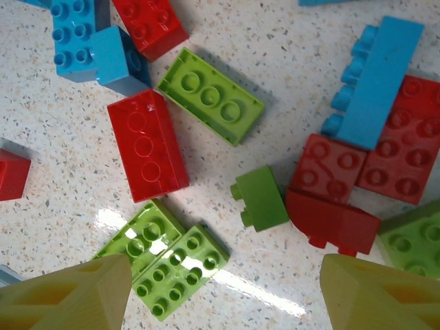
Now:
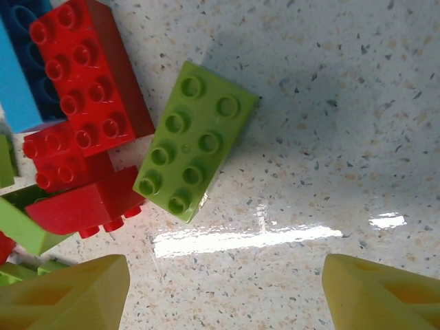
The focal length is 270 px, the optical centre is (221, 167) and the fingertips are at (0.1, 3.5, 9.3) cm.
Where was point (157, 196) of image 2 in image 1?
[400, 255]
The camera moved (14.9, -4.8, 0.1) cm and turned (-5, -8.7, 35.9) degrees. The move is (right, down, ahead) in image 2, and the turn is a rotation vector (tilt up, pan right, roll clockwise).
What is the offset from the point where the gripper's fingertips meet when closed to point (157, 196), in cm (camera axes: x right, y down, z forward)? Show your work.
In image 1: (400, 255)
Lens distortion: small
Without the rotation = (400, 255) rotated by (5, 8.7, -35.9) degrees = (476, 92)
Shift in x = 476 - 157 = 319 px
Pixels from centre = 476 - 221 = 255 px
Depth = (focal length × move right - pixels from centre × move ahead) / shift = (270 × 14.9 - 255 × 0.1) / 319 = (4023 - 25.5) / 319 = 3997.5 / 319 = 12.5 cm
Right of the camera = (x - centre x) × depth / focal length = (157 - 221) × 12.5 / 270 = -3.0 cm
Down from the camera = (y - centre y) × depth / focal length = (196 - 167) × 12.5 / 270 = 1.3 cm
From the fingertips = (right, down, depth) - fingertips = (-3.0, 1.3, 12.5) - (0.1, 3.5, 9.3) = (-3.1, -2.2, 3.2) cm
Between the fingers? no
